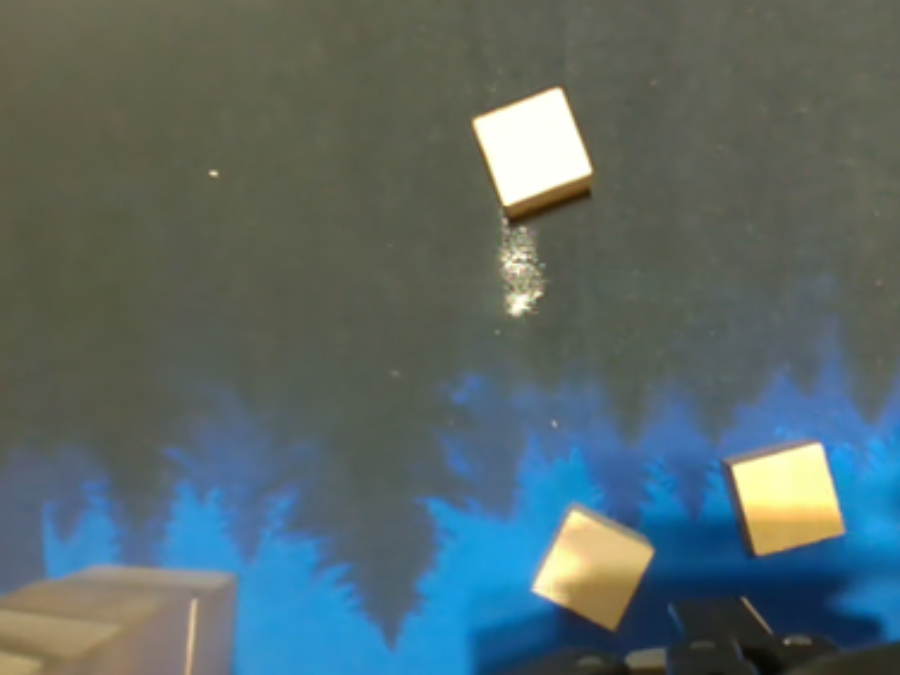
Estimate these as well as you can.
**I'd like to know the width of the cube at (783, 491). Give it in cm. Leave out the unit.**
3.1

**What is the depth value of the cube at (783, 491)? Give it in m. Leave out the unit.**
0.346

